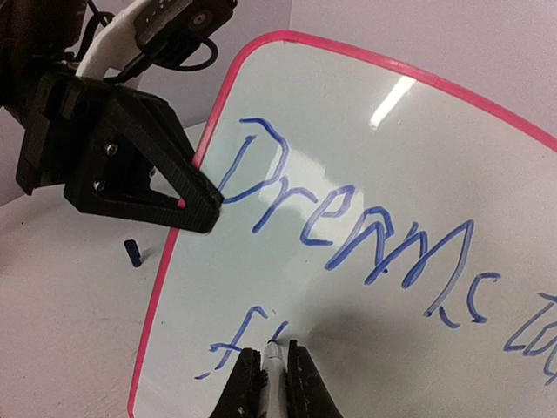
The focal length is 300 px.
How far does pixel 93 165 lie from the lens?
0.13 meters

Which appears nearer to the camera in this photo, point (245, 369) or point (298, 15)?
point (245, 369)

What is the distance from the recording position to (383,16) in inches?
17.43

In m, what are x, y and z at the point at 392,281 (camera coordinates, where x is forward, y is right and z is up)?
(0.115, 0.050, -0.030)

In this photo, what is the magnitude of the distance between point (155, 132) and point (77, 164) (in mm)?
47

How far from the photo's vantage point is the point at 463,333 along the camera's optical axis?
103 mm

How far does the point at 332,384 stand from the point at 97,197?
148mm

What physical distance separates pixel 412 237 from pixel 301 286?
5.3cm

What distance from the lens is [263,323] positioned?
0.449 feet

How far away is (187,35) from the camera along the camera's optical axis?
0.451 feet

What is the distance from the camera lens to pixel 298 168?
0.421 ft

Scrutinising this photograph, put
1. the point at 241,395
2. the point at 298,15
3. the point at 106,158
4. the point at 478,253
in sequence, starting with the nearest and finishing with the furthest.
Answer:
1. the point at 241,395
2. the point at 478,253
3. the point at 106,158
4. the point at 298,15

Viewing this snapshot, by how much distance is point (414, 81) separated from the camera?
0.11 m

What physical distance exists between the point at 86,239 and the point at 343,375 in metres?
0.37

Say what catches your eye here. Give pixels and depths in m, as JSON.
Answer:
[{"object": "white marker", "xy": [273, 376], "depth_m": 0.078}]

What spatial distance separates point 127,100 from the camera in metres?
0.13

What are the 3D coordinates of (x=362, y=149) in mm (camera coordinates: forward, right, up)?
(118, 37, 24)

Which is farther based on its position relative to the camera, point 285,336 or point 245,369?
point 285,336
